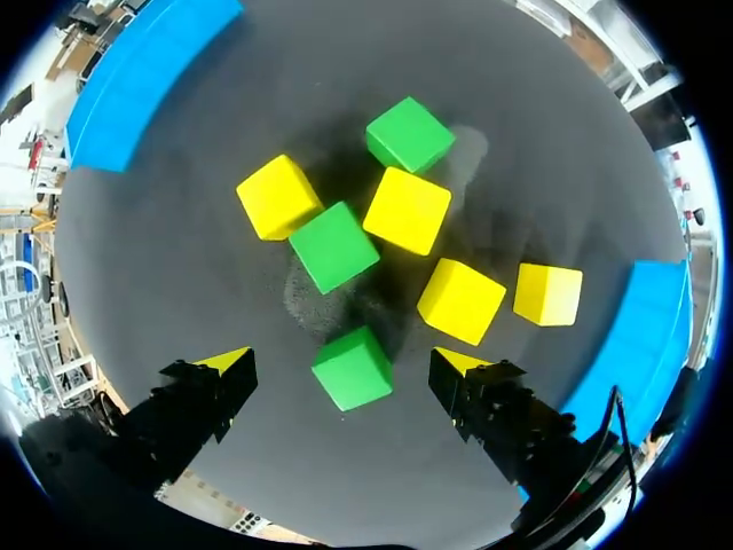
[request] how far away is the green cube seen at (353, 368) from the camera in this shot
Report lengths in centimetres. No need to be exact.
[reply] The green cube seen at (353, 368) sits about 10 centimetres away.
[request] From where this photo was taken, how far away is pixel (542, 151), in centimetres? No need to be exact.
[reply] 10 centimetres.
